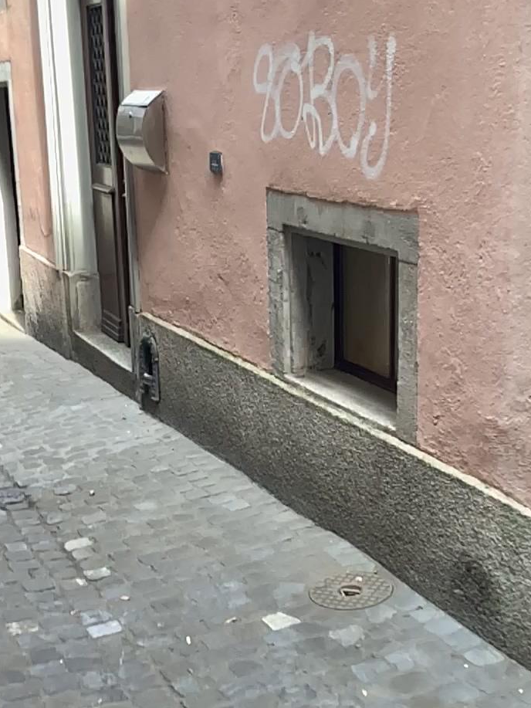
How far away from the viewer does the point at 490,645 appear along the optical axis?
10.3 feet

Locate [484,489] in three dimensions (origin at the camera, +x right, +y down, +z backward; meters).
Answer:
(0.57, 0.35, -3.15)

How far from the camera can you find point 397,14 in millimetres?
3355

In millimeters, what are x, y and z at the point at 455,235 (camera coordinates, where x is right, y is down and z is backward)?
(491, -307, -3175)

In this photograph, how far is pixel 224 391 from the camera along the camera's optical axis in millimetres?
4790

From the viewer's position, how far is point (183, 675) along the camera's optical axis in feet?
10.4

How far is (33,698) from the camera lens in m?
3.07

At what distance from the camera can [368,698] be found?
9.67ft

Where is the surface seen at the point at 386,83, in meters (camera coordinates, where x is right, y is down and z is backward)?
(0.34, -0.75, -3.45)

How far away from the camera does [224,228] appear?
4.65 meters

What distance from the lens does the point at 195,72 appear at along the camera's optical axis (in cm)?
483

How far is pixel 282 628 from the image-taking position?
3377 millimetres
